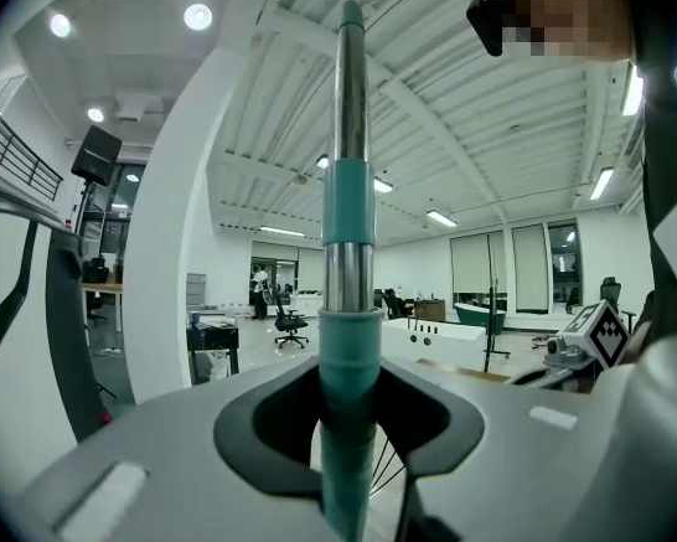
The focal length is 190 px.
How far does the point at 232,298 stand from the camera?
5336 millimetres

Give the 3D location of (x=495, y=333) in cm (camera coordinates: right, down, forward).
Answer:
(350.1, 141.4, 329.7)

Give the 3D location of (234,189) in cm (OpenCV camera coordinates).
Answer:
(-198.5, -155.4, 313.8)

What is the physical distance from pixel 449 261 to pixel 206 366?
18.181 feet

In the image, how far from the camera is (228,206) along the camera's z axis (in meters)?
3.827

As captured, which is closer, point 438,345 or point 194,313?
point 194,313

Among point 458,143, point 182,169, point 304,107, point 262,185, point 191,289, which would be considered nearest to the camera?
point 182,169

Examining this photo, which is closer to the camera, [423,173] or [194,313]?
[194,313]

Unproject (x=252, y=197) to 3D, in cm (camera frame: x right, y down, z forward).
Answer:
(-180.5, -152.1, 355.2)

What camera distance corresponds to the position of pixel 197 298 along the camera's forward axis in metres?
4.661

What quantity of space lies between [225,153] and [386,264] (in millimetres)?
5015

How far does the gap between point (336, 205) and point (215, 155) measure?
2.714 metres

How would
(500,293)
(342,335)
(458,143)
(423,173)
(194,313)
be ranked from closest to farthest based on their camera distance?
(342,335) < (194,313) < (458,143) < (423,173) < (500,293)

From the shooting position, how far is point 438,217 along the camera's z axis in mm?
3447

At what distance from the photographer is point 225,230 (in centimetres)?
525.3

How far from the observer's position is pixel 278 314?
336.9 centimetres

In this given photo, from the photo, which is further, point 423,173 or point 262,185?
point 262,185

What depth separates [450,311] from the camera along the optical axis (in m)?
4.657

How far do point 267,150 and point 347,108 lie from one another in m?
2.743

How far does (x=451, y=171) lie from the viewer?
2367mm

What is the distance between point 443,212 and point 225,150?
4.394m

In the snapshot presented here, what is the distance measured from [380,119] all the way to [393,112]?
174 mm

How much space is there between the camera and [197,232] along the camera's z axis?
478.1cm
